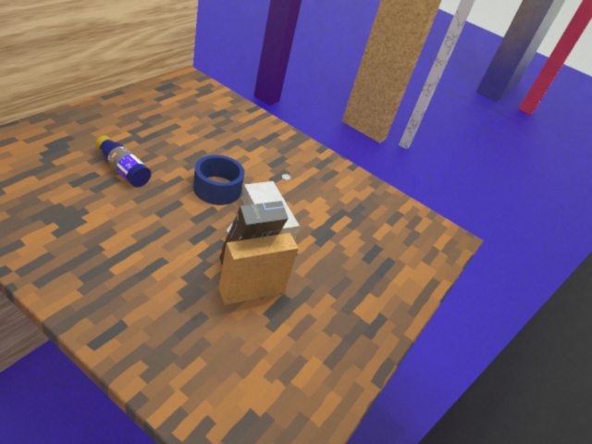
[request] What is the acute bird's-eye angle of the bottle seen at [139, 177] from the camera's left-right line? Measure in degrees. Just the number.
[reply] 43
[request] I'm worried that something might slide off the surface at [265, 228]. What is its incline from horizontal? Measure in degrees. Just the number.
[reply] 73
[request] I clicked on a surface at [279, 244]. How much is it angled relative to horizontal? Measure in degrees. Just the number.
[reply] 0
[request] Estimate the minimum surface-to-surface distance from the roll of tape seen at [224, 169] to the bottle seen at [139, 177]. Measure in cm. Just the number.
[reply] 8
